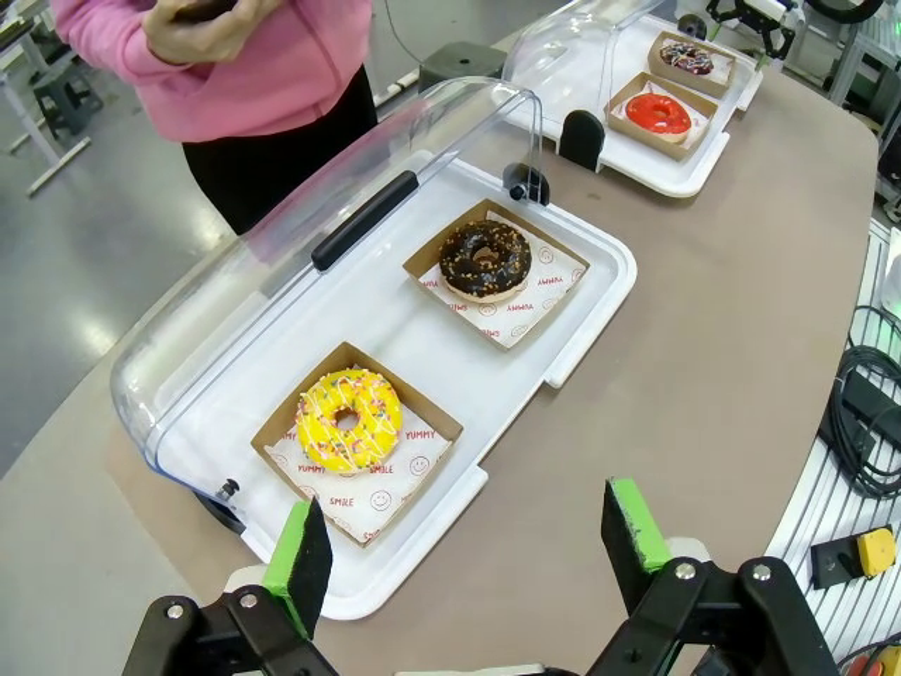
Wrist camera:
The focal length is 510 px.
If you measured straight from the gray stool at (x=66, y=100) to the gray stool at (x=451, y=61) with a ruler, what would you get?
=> ~252.2 centimetres.
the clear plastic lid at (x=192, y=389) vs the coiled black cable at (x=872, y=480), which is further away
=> The coiled black cable.
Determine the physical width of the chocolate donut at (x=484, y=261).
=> ~9.2 centimetres.
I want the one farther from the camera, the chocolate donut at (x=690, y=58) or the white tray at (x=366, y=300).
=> The chocolate donut.
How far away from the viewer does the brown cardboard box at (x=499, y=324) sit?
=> ~49.7 centimetres.
